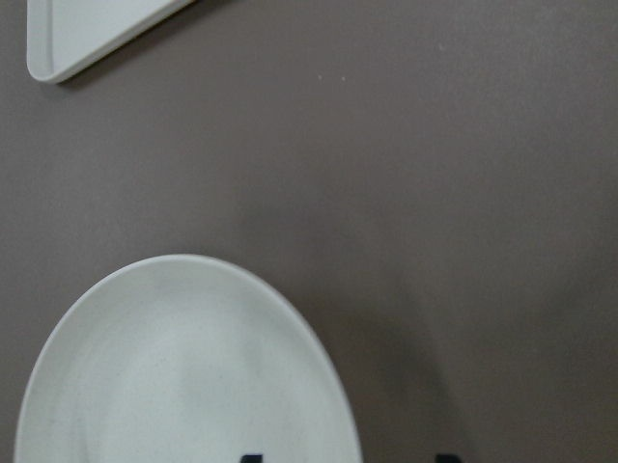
> Find the depth of point [66, 69]. Use centimeters. Tell me briefly.
33.7 cm or so.
> Which is at less depth: point [363, 202] or point [22, 170]? Tell me briefly.
Point [363, 202] is closer.
> How long would a straight line from point [22, 170] to point [521, 29] be (centimeters)? Tell me briefly.
Best guess: 35.7 cm.
> How far is point [363, 202] away from point [66, 69] (centimeters)? Tell me briefly.
I'd say 26.4 cm.
> Need to know if point [418, 66] is further from the camera than point [216, 25].
Nope
> Distance of point [418, 66] relative to point [396, 113] (centimeters)? Tell me briefly.
Approximately 2.6 cm.
